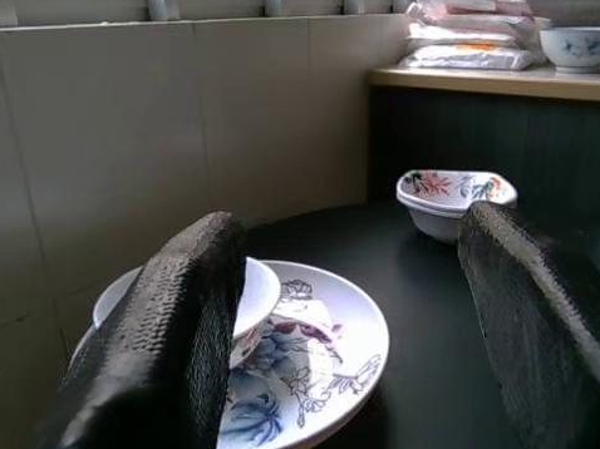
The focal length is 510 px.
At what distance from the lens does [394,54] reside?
809 millimetres

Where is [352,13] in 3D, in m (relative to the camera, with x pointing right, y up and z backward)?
(0.095, 0.389, -0.904)

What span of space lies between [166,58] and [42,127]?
13.8 cm

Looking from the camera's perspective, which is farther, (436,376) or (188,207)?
(188,207)

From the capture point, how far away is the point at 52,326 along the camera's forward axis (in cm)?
48.2

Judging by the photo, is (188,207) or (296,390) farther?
(188,207)

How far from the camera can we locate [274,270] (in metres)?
0.44

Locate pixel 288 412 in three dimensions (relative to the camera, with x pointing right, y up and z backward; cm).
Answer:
(-0.8, -11.8, -32.9)

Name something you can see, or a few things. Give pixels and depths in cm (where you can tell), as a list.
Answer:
- dark round table [497, 399]
- small white bowl [247, 295]
- patterned bowl [455, 197]: 64.1 cm
- floral plate [308, 378]: 35.5 cm

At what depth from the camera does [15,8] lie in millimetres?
448

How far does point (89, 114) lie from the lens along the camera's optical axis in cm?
45.2

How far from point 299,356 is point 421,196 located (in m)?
0.34

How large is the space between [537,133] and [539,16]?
0.32 metres

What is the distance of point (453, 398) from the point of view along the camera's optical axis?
1.117 ft

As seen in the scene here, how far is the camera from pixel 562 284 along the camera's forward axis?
69 millimetres

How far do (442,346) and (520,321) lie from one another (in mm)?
329

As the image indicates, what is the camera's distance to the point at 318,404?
332 millimetres

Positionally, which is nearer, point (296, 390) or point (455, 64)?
point (296, 390)
